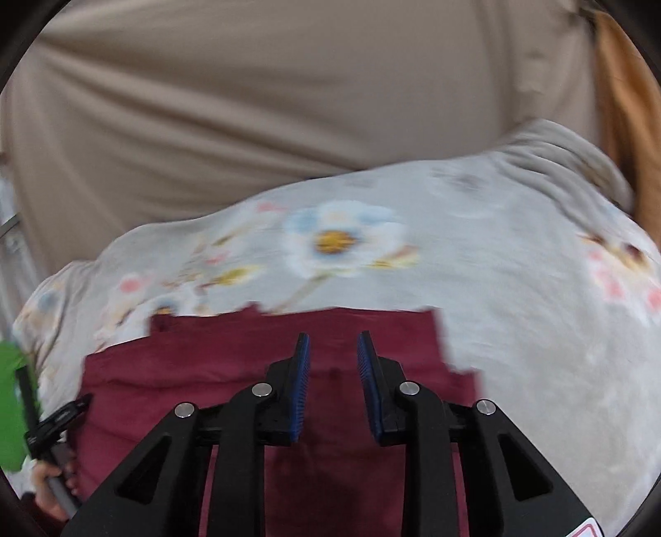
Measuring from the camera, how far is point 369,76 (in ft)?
0.987

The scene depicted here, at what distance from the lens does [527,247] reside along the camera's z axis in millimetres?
245

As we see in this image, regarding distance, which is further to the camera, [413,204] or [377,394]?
[413,204]

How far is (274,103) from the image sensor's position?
1.067ft

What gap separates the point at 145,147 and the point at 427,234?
0.514 meters

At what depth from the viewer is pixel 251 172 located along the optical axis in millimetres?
426

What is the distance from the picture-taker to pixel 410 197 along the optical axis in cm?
36.3

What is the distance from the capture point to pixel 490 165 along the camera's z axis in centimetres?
36.3

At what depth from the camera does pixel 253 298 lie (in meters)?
0.317

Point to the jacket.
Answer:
(207,364)

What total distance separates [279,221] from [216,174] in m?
0.168

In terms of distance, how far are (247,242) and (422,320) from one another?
288 mm

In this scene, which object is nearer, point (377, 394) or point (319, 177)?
point (377, 394)

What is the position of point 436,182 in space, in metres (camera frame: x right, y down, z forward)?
(0.171, -0.155, 0.372)

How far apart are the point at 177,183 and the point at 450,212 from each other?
1.618 ft

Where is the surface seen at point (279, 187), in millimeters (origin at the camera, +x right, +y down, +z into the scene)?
(-99, -172, 461)

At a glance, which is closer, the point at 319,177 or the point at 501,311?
the point at 501,311

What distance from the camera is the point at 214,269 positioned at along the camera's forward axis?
369mm
